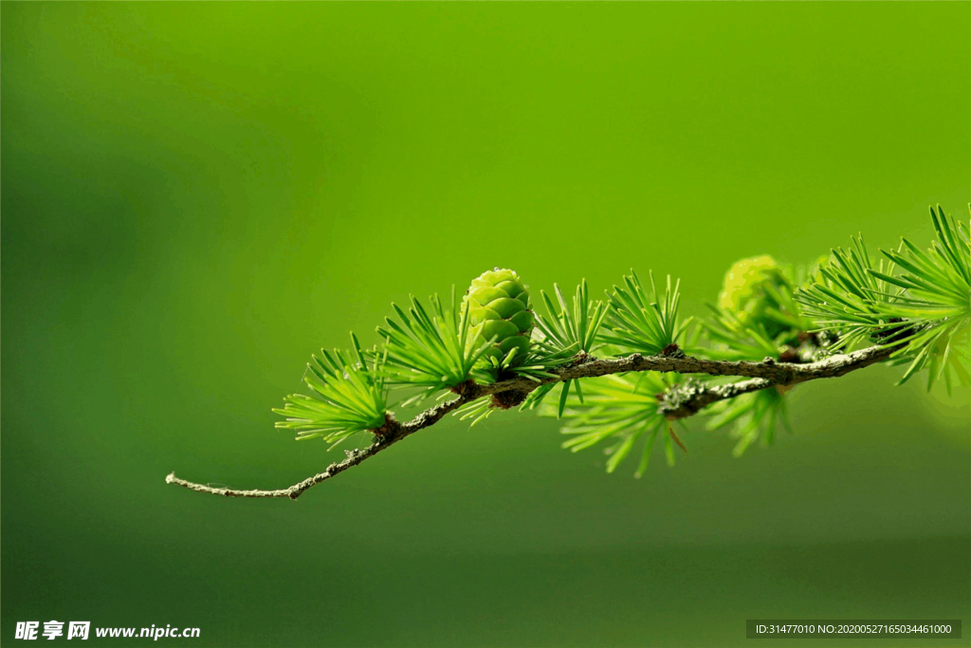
To grasp the green cone at (500, 314), the gripper must open about 1.4cm.
The distance from the camera to the green cone at (500, 314) is 19.6cm.
The pine branch at (591, 369) sits 18.9cm from the camera.
Based on the photo, the length of the green cone at (500, 314) is estimated at 2.2cm.
